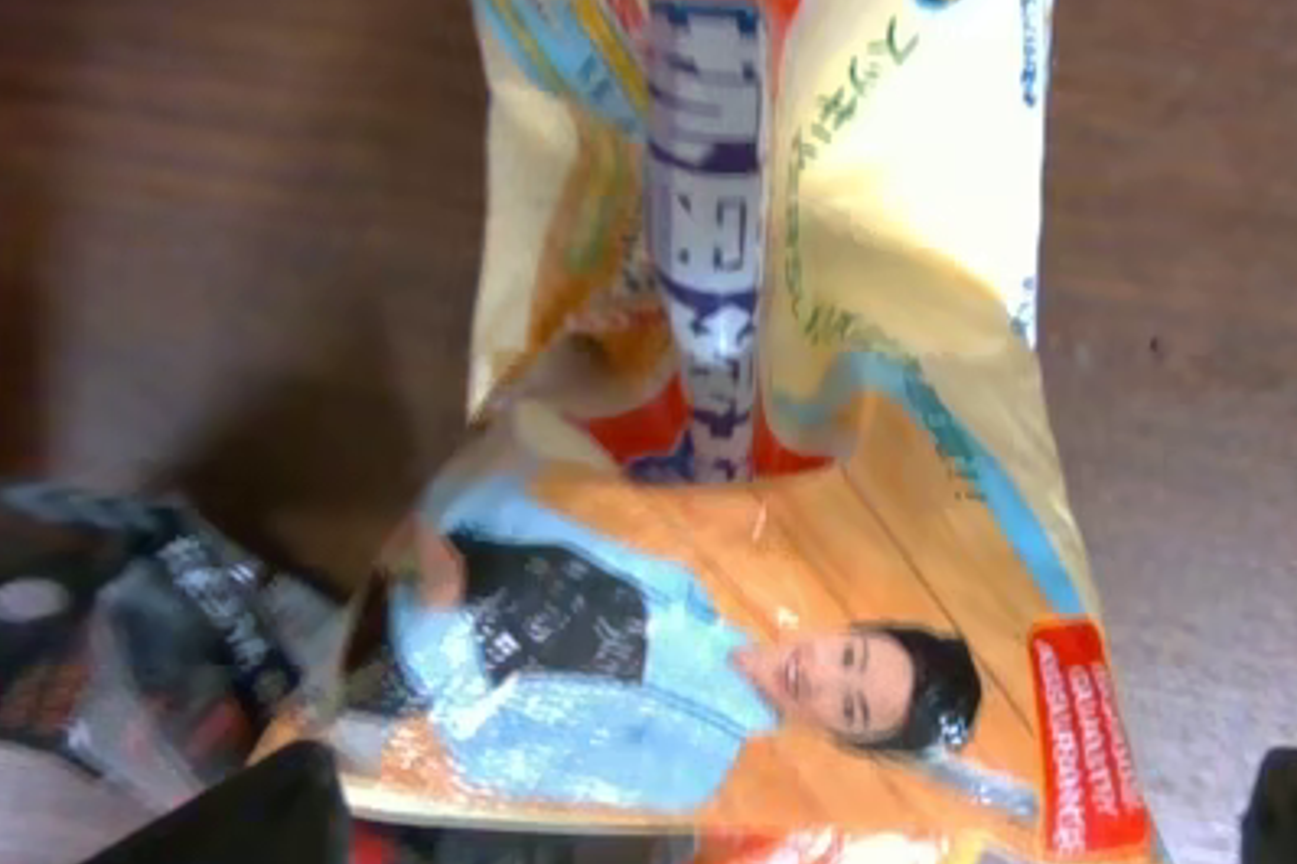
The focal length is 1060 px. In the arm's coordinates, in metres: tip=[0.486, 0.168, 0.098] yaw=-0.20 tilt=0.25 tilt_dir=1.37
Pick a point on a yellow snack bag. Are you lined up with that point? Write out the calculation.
Yellow snack bag: pixel (728, 624)
Spot straight below the gripper: (788, 673)
Gap right in the image ~ -0.006 m
Gap up in the image ~ 0.006 m
Image right, in the arm's axes = (cos(yaw), sin(yaw)) = (cos(-0.20), sin(-0.20)) = (0.980, -0.199)
Image up, in the arm's axes = (-sin(yaw), cos(yaw)) = (0.199, 0.980)
Move = gap right * image right + gap up * image up = -0.006 * (0.980, -0.199) + 0.006 * (0.199, 0.980) = (-0.005, 0.007) m
New position = tip + move = (0.486, 0.168) + (-0.005, 0.007) = (0.481, 0.175) m
Length of the move = sqrt((-0.005)**2 + 0.007**2) = 0.009 m
Lined up (within 0.02 m)? 0.009 < 0.02, so yes
